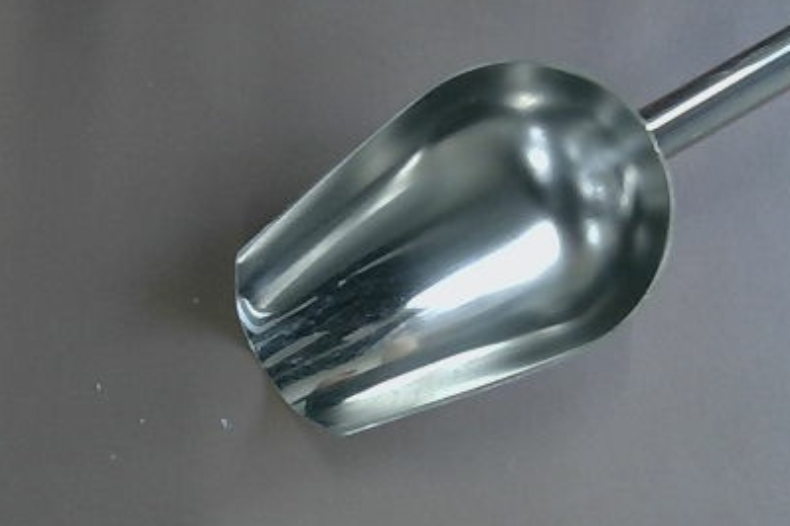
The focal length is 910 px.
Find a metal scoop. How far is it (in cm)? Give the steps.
Pixel: (492, 230)
Opposite edges: (516, 62), (649, 284)
Size in pixels = √((649 − 516)² + (284 − 62)²) = 259 px
Physical size ≈ 8.3 cm
Depth = focal length × physical size / size in pixels = 910 × 8.3 / 259 = 29.2 cm
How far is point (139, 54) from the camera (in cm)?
31.8
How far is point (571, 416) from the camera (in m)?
0.33
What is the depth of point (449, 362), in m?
0.30
